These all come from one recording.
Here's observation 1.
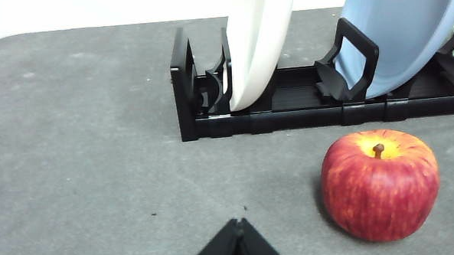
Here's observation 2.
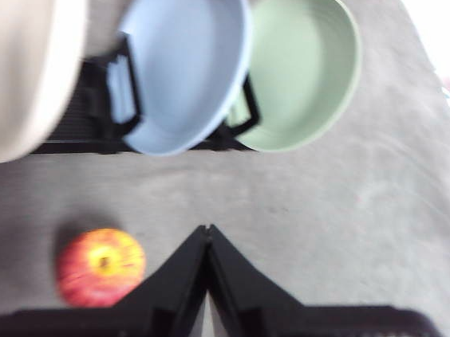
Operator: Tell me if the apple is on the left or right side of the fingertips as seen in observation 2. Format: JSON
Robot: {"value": "left"}
